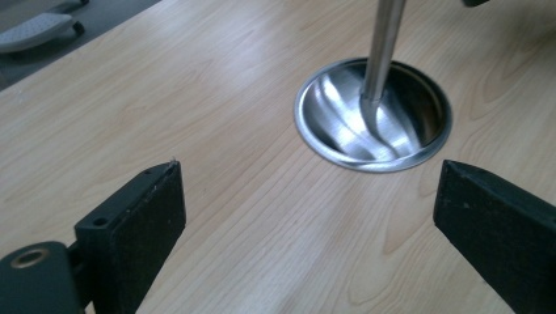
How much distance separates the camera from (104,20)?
1606 mm

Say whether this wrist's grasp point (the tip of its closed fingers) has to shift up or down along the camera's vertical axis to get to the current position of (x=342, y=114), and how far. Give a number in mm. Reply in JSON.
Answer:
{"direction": "up", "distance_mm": 49}

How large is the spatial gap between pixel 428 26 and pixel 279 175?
0.26m

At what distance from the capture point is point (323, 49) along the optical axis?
0.34 m

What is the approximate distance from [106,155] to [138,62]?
145 millimetres

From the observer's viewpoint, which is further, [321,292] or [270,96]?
[270,96]

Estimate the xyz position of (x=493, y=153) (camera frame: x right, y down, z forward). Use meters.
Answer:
(0.182, -0.003, 0.238)

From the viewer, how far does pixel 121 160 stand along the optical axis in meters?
0.28

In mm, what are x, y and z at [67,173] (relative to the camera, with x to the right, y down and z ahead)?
(-211, 16, 282)

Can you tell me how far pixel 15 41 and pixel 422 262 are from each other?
1982 millimetres

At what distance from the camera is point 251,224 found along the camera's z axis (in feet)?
0.76

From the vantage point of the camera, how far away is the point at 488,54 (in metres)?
0.30

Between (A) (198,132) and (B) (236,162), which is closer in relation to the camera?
(B) (236,162)

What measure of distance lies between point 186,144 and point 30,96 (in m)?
0.24

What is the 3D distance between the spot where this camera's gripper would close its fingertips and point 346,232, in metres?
0.12

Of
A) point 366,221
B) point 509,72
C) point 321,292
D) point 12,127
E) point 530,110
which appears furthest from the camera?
point 12,127

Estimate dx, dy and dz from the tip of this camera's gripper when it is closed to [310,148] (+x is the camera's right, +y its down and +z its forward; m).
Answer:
(0.020, -0.015, 0.150)

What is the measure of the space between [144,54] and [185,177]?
0.21 m

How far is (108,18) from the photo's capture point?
5.291ft

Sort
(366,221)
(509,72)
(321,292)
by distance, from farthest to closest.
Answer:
(509,72)
(366,221)
(321,292)

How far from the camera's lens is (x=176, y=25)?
0.41 m

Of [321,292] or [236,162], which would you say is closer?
[321,292]

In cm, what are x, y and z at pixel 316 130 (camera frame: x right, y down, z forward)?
(3.6, -2.5, 26.9)

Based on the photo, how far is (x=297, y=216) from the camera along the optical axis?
0.753 feet

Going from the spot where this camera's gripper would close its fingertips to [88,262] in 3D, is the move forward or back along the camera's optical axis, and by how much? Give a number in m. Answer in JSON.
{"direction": "back", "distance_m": 0.053}

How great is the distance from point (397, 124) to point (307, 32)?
0.18 m

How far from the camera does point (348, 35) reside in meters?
0.34
